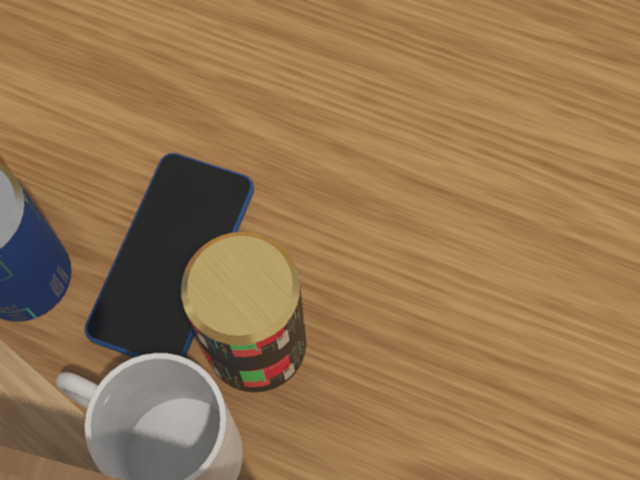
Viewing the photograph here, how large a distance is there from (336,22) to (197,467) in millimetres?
341

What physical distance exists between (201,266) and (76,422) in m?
0.164

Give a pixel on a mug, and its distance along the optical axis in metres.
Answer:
(157, 421), 0.665 metres

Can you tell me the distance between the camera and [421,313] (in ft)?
2.278

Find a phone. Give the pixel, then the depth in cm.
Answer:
(162, 255), 70.4 cm

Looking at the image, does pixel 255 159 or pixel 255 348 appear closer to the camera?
pixel 255 348

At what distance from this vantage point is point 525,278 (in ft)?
2.303

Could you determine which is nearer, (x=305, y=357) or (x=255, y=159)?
(x=305, y=357)

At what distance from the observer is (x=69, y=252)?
715 millimetres

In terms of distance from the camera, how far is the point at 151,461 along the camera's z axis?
656 millimetres

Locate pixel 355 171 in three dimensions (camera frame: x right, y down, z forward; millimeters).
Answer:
(25, -48, 733)

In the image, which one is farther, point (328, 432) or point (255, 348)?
point (328, 432)

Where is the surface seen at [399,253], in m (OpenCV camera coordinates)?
(0.054, 0.009, 0.710)

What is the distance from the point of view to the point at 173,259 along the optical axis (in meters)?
0.703

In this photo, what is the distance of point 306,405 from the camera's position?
2.208ft

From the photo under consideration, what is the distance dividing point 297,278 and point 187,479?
12.3 cm

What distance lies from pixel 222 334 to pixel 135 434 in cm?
13.7

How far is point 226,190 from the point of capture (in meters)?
0.721

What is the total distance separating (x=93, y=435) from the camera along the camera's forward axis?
57.0 centimetres
